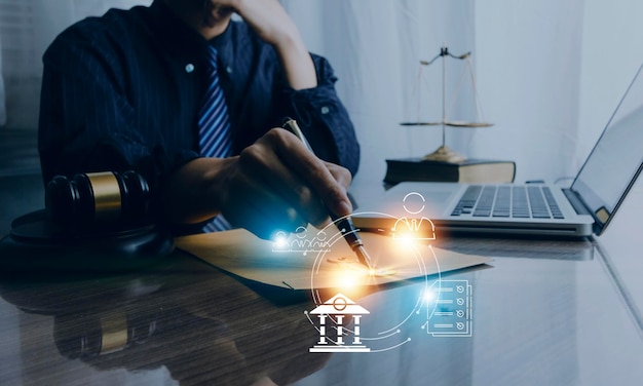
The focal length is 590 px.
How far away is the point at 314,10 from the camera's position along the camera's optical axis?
116cm

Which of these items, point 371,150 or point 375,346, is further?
point 371,150

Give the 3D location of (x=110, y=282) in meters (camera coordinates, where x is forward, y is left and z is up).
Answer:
(0.39, 0.14, -0.06)

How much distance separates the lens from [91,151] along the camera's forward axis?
1.99 feet

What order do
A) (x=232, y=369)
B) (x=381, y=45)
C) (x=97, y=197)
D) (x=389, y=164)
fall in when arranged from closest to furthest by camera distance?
(x=232, y=369), (x=97, y=197), (x=389, y=164), (x=381, y=45)

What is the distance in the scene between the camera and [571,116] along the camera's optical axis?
1.05m

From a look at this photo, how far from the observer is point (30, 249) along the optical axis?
15.9 inches

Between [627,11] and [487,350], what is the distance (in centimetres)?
92

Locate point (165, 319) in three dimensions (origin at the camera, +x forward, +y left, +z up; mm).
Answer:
(311, 82, -67)

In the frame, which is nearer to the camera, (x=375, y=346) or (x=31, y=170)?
(x=375, y=346)

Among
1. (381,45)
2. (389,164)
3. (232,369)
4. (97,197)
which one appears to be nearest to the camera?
(232,369)

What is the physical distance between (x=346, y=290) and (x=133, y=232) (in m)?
0.17

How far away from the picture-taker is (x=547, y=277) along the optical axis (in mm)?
384

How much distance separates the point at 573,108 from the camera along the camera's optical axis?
41.3 inches

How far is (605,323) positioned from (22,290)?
342 millimetres

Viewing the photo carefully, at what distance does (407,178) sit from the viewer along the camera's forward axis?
0.94m

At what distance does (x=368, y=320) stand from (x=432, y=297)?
56mm

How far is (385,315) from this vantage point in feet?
1.00

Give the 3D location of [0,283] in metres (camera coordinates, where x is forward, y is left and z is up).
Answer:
(0.39, 0.21, -0.06)

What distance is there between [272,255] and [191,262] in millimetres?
60

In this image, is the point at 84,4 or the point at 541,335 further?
the point at 84,4

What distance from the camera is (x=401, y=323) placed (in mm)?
295

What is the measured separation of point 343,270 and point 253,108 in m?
0.57
